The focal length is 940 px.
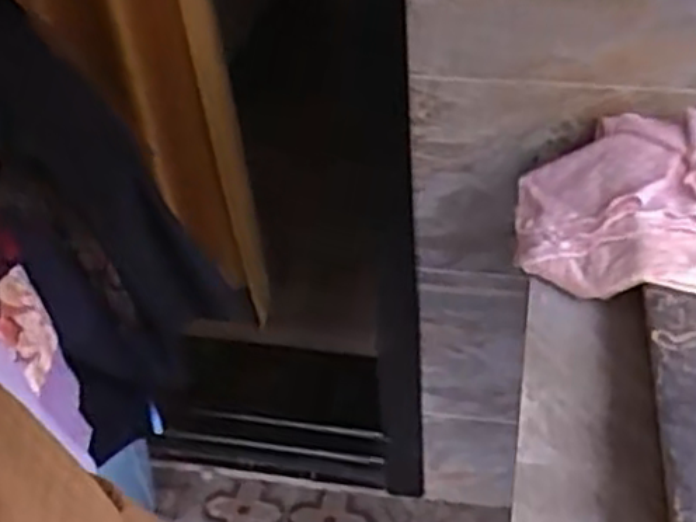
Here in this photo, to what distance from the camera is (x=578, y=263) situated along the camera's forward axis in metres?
0.896

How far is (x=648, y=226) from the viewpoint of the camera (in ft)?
2.895

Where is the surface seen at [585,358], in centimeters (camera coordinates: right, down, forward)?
(21.8, 8.9, 85.5)

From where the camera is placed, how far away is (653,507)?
0.735 metres

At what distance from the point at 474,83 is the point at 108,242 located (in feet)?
1.444

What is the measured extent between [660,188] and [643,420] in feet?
0.850

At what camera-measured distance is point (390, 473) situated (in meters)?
1.594

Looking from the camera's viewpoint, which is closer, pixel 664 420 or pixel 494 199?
pixel 664 420

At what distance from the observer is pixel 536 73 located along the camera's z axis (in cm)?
103.8

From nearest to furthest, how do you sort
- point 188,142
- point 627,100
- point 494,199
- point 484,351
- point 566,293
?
point 566,293 → point 627,100 → point 494,199 → point 484,351 → point 188,142

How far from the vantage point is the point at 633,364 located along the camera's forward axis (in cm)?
82.7

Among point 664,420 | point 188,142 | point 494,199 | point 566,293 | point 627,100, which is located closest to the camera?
point 664,420

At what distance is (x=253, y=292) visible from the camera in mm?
1783

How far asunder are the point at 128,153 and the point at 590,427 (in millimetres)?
602

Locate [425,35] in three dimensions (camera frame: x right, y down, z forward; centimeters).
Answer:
(8.5, -24.7, 103.0)

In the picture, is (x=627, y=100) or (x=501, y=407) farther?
(x=501, y=407)

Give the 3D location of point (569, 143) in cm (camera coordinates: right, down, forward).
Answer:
(25.6, -13.6, 108.2)

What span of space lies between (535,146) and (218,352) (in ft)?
3.156

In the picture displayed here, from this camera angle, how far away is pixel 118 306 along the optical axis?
1.082 metres

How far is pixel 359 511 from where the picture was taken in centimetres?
156.6

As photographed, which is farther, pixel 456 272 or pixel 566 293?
pixel 456 272

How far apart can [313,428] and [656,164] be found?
88.8 centimetres

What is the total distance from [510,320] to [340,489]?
0.507 metres
